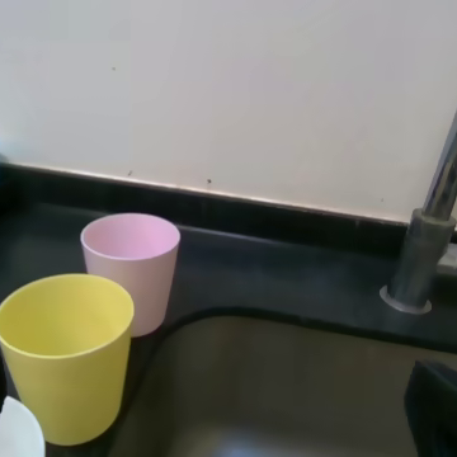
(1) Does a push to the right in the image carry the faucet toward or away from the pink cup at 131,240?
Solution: Away from.
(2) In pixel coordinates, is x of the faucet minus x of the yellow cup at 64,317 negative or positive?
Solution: Positive.
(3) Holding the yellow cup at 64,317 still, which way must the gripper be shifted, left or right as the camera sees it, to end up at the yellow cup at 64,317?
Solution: Left.
